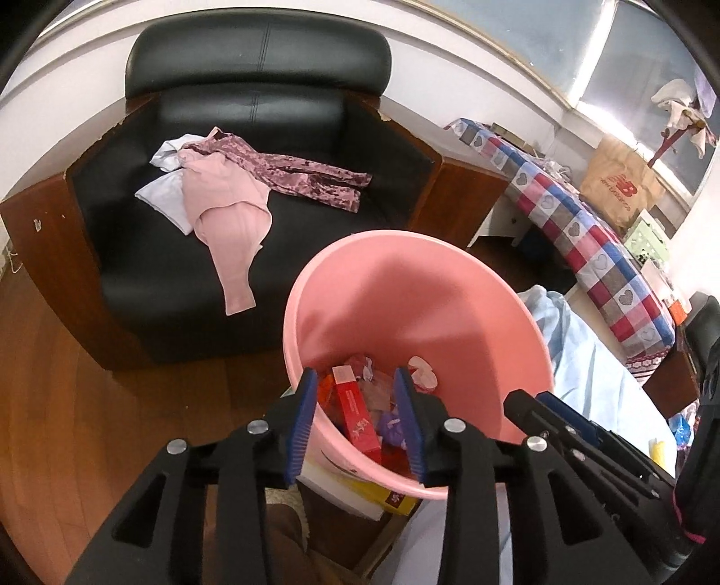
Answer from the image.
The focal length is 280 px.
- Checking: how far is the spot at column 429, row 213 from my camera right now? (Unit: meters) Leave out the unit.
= 0.461
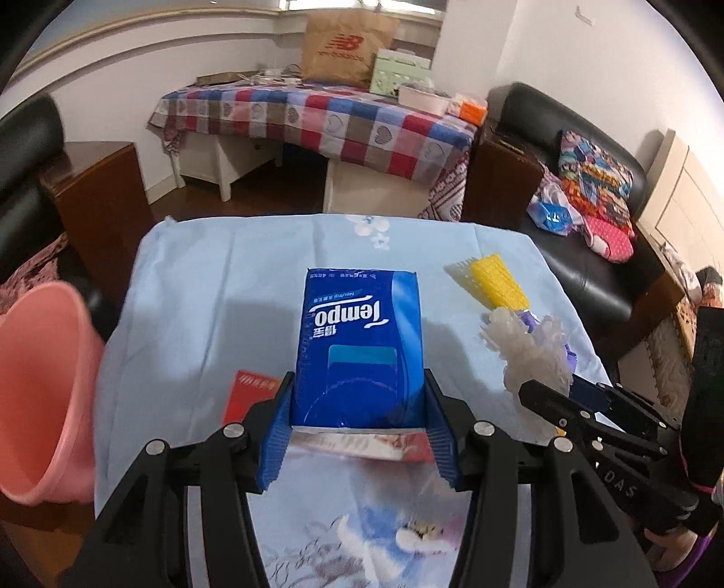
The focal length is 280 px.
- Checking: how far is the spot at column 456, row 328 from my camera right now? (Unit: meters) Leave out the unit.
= 0.254
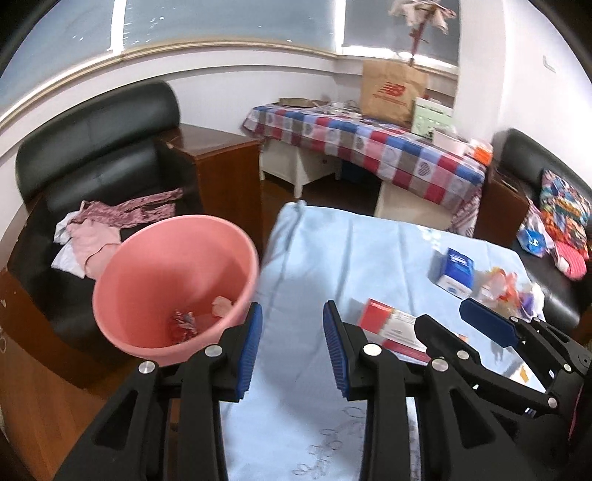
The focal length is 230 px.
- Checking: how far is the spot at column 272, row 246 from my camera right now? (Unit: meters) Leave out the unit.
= 0.333
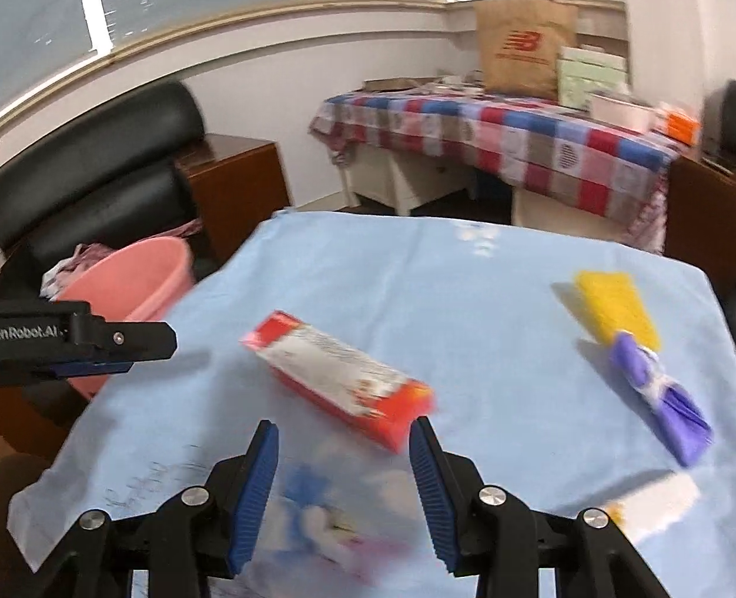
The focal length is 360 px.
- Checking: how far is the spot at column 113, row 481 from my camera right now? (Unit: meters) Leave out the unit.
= 0.181
